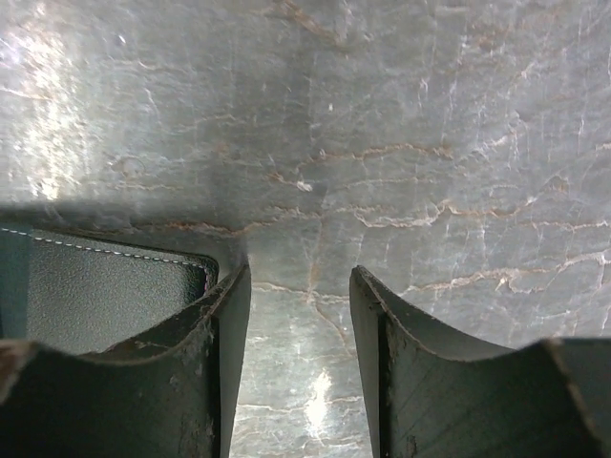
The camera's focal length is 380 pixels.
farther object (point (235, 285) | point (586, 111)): point (586, 111)
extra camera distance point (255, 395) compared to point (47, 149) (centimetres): 7.0
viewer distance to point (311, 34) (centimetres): 12.0
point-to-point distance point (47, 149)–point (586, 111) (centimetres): 20.8
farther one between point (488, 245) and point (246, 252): point (488, 245)
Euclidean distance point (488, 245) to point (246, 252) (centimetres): 11.6
